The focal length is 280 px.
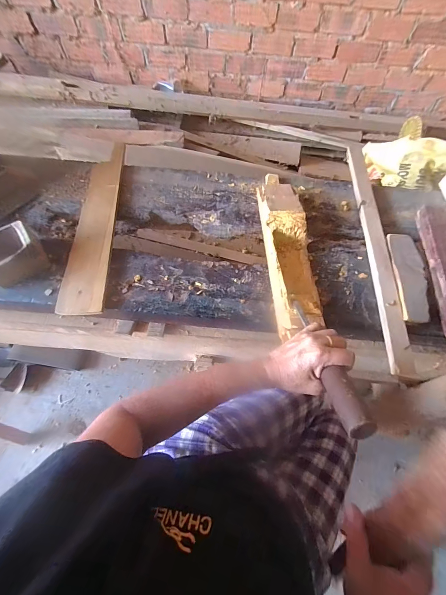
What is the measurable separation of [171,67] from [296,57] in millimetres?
578

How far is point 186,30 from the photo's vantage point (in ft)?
3.93

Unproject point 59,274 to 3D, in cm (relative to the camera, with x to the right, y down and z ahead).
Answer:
(-32.8, -4.7, 56.2)

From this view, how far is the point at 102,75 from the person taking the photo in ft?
4.45

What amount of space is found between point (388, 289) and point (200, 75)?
4.522ft

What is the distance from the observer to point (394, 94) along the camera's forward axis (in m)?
1.38

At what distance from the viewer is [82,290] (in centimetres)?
54.3

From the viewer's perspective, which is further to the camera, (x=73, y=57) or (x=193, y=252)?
(x=73, y=57)

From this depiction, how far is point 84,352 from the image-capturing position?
45.74 inches

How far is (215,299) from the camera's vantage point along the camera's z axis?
1.833ft

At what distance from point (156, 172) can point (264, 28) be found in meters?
1.02

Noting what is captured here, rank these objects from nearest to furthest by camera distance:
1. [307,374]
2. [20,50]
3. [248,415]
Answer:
1. [307,374]
2. [248,415]
3. [20,50]

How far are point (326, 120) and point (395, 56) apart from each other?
364 millimetres

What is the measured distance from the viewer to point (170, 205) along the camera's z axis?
0.66 meters

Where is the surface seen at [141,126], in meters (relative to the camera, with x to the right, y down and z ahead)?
(-0.336, -0.707, 1.160)

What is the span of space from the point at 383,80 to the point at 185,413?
172.2 cm

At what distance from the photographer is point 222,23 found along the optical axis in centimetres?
117.0

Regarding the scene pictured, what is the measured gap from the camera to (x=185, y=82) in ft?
4.50

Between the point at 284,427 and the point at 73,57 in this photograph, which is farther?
the point at 73,57

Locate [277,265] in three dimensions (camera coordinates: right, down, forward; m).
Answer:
(0.107, -0.063, 0.548)

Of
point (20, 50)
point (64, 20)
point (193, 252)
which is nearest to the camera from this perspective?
point (193, 252)

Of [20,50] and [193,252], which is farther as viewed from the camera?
[20,50]

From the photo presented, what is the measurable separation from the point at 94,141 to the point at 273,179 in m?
0.74
